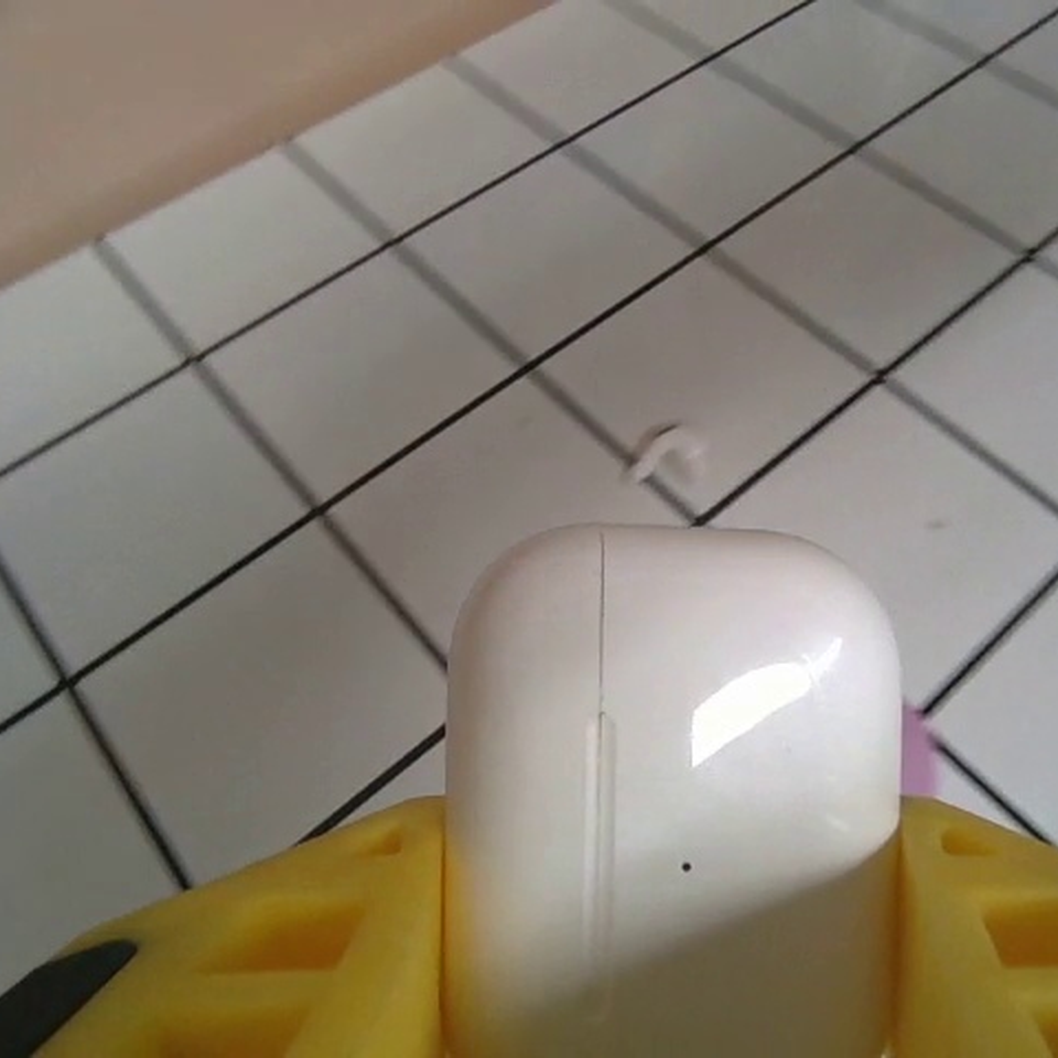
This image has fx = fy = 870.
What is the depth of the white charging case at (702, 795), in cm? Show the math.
True span ≈ 4.1 cm
Edge pixels: (449, 790), (898, 799)
Span in the image = sqrt((898 - 449)^2 + (799 - 790)^2) = 449 px
Depth = focal length * true span / span in the image = 870 * 4.1 / 449 = 7.9 cm
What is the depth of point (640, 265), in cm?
38.1
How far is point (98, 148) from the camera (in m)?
0.385
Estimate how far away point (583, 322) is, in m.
0.365
